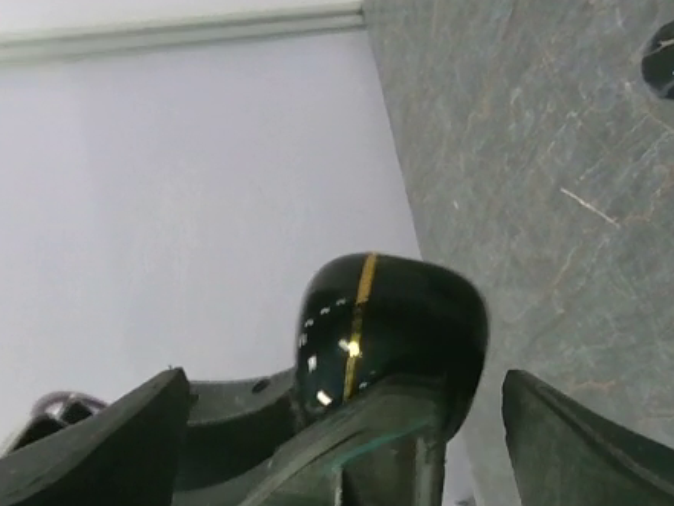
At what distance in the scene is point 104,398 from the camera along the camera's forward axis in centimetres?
76.4

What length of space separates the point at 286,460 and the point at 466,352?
0.054 m

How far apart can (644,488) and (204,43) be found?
2.911 ft

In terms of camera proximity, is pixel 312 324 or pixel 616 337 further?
pixel 616 337

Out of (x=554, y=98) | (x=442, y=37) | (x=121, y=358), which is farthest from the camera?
(x=121, y=358)

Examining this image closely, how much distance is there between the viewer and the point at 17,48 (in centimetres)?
81.5

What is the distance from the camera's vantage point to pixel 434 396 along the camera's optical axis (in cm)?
12.2

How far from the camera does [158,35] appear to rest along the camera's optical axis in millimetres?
850

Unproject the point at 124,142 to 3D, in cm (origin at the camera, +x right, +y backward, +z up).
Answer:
(-28.9, -83.1, 14.8)

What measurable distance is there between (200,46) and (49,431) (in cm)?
75.9

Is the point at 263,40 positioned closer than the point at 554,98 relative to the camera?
No

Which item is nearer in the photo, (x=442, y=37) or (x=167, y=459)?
(x=167, y=459)

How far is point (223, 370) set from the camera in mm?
795

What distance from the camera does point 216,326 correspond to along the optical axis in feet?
2.636

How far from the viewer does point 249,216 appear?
840 mm

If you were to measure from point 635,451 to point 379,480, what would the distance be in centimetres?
6.7

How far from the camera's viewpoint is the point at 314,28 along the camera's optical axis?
893 millimetres

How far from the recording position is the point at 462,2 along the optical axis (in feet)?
1.854

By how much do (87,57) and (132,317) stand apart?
1.194ft

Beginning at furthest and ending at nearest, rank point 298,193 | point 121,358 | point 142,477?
point 298,193, point 121,358, point 142,477

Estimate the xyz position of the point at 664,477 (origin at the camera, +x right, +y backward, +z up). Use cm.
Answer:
(4.4, -7.7, -3.0)

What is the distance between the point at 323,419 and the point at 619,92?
13.15 inches

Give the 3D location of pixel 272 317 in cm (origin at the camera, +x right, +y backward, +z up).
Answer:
(-8.7, -81.8, -8.9)
